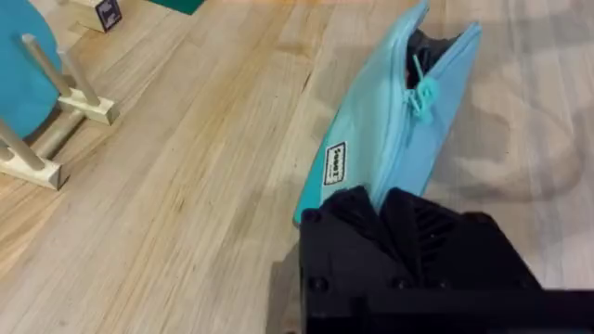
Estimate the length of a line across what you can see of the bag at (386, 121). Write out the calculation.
True span ≈ 8.5 cm
Edges: (340, 102), (441, 145)
Span in the image = √((441 - 340)² + (145 - 102)²) = 110 px
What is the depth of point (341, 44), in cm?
38.0
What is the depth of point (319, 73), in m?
0.352
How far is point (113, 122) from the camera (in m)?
0.290
